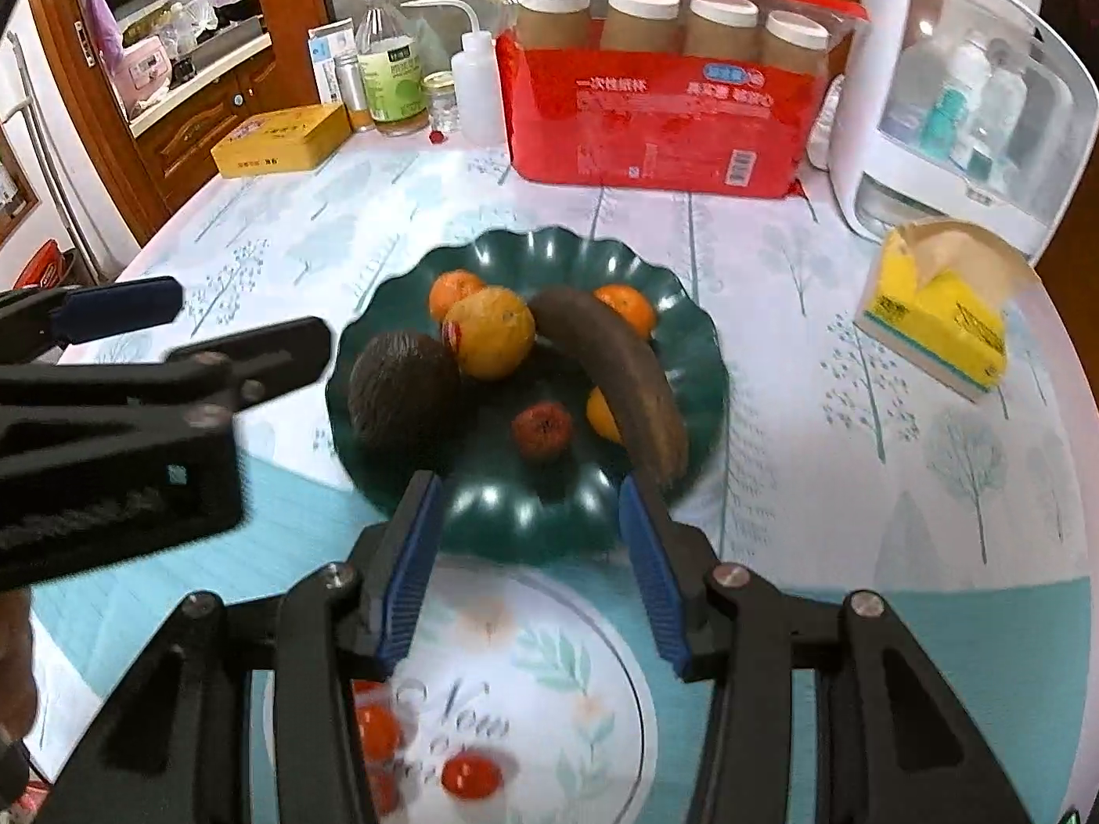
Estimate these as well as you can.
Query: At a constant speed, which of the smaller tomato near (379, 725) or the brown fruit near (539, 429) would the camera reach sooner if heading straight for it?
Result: The smaller tomato
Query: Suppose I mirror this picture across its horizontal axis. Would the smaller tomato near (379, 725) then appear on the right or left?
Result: Left
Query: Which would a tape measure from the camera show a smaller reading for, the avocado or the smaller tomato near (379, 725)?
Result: The smaller tomato
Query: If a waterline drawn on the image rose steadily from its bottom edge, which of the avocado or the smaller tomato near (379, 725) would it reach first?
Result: The smaller tomato
